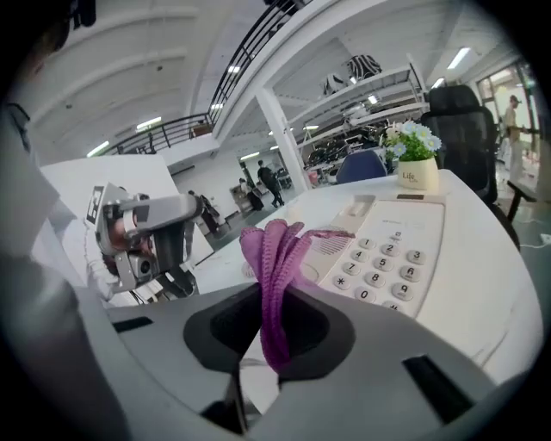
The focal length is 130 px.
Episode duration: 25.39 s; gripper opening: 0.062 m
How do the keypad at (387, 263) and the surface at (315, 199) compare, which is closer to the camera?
keypad at (387, 263)

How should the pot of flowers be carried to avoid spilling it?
Upright, gripped by the pot

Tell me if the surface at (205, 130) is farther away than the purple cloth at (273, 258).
Yep.

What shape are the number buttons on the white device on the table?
Round or oval

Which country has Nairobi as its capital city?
Kenya

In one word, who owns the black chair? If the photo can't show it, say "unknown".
Unknown

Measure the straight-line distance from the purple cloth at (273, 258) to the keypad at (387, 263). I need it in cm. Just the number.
11.4

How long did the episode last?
25.39 s

